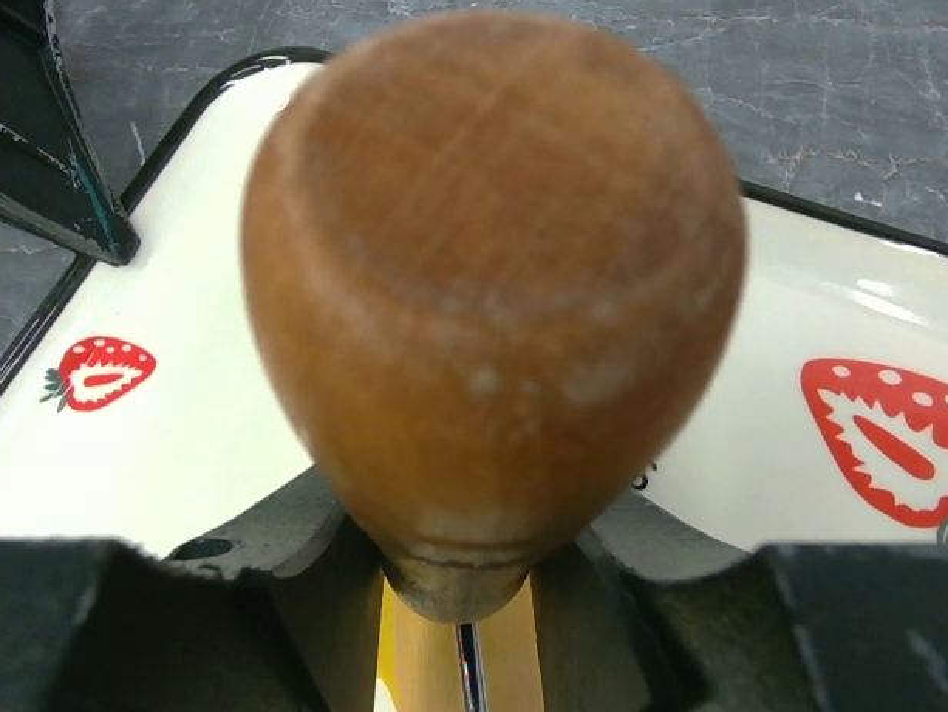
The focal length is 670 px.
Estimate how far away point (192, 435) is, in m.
0.241
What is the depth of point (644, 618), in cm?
5.3
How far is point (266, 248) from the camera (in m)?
0.052
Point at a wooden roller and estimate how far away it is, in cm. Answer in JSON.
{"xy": [494, 242], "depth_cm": 4.7}
